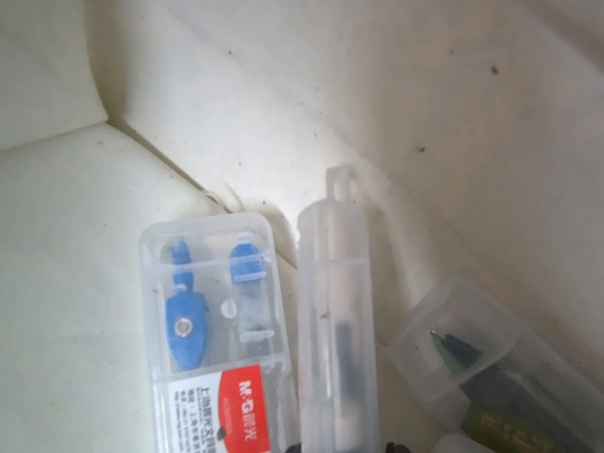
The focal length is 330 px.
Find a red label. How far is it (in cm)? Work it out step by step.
Pixel: (244, 425)
Opposite edges: (218, 416), (265, 410)
Apparent size = sqrt((265 - 218)**2 + (416 - 410)**2) = 47 px
Real size ~ 1.3 cm
Depth = focal length * real size / apparent size = 330 * 1.3 / 47 = 9.1 cm
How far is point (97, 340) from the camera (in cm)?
10.4
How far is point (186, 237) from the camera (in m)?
0.102
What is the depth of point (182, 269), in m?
0.102
